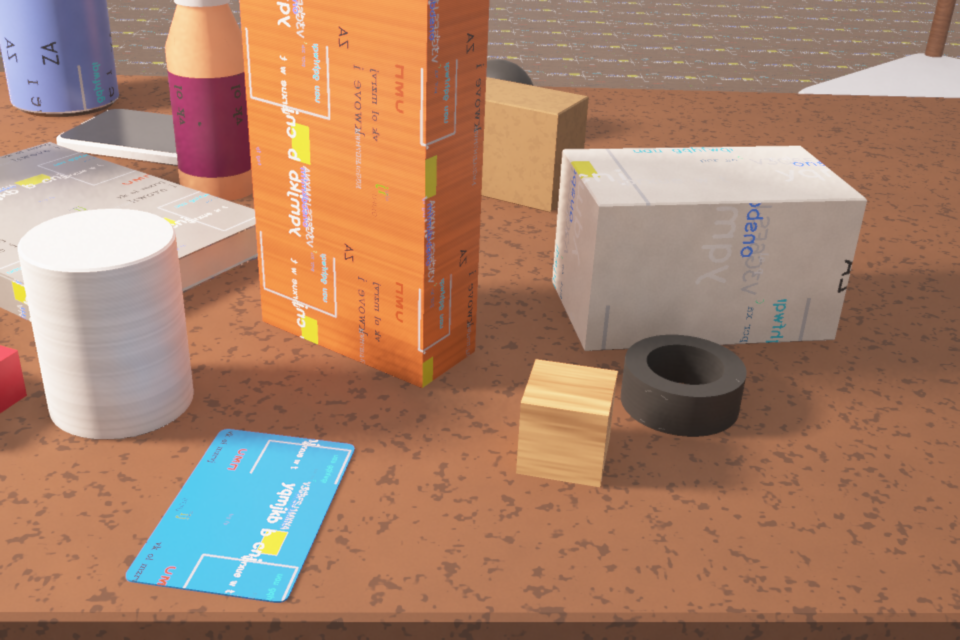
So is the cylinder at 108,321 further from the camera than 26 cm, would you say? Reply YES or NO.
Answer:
YES
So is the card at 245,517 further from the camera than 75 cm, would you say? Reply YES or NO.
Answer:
NO
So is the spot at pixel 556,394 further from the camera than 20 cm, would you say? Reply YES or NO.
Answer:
YES
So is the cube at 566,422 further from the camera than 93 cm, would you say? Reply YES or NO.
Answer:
NO
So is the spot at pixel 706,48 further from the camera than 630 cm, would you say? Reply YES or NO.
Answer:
NO
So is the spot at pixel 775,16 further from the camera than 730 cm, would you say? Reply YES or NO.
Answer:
NO
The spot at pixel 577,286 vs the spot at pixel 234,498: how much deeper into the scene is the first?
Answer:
11.0 cm
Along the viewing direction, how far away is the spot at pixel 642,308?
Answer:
46.3 cm
